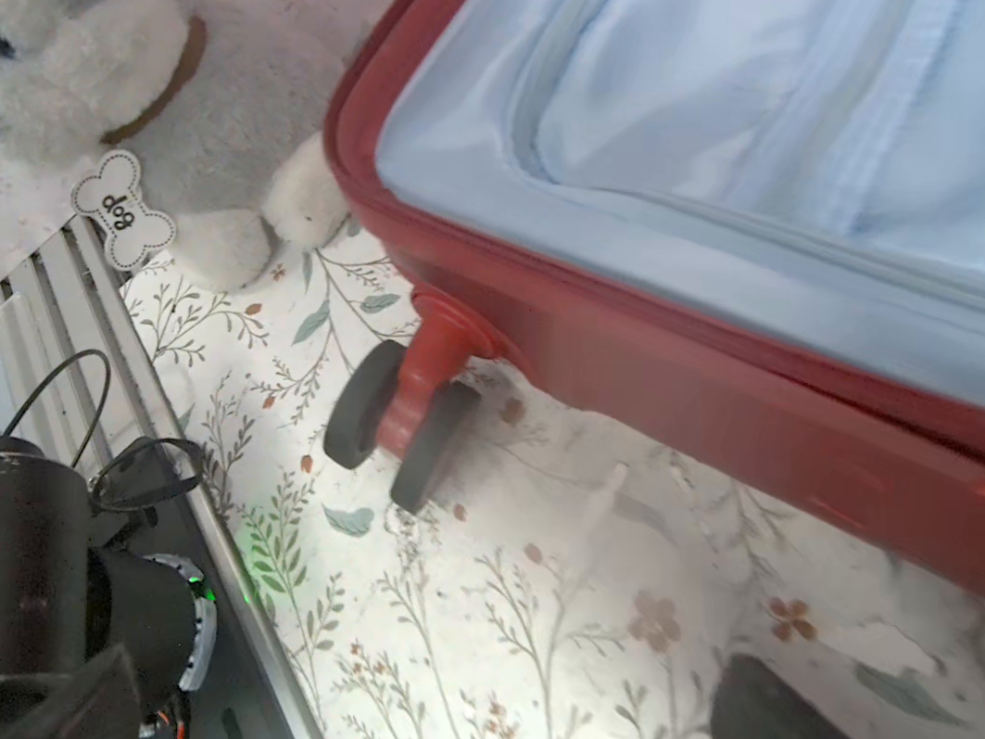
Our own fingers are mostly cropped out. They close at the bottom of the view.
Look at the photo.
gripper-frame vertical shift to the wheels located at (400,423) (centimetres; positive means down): 5
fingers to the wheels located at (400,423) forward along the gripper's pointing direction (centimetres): 15
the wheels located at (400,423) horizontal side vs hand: left
